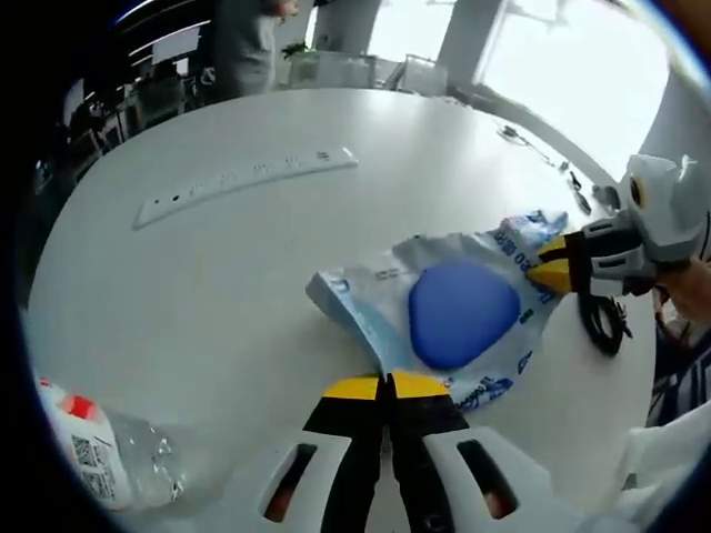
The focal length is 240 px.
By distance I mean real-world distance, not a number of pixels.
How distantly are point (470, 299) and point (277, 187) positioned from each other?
0.718ft

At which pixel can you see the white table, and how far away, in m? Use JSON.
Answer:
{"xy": [244, 255], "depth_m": 0.167}

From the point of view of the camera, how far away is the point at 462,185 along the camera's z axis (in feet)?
1.00

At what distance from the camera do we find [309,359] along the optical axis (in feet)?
0.44

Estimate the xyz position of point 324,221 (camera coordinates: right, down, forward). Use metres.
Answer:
(-0.049, -0.048, 0.206)

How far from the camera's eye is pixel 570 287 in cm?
15.4

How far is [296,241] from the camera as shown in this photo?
0.19 m

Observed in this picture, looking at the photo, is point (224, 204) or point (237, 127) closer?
point (224, 204)

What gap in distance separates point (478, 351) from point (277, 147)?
0.35m

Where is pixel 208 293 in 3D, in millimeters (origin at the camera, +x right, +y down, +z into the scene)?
(-127, 14, 141)

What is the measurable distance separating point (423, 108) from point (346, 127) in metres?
0.41

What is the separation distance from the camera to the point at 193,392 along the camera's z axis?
0.10 meters

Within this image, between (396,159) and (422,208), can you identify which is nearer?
(422,208)

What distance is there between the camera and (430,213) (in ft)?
0.80

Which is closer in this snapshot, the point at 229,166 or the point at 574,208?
the point at 229,166

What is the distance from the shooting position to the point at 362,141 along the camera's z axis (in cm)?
33.1

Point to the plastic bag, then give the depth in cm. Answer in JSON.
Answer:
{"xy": [444, 317], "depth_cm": 15.3}

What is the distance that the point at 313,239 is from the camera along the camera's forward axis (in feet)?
0.63

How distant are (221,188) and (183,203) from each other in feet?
0.16
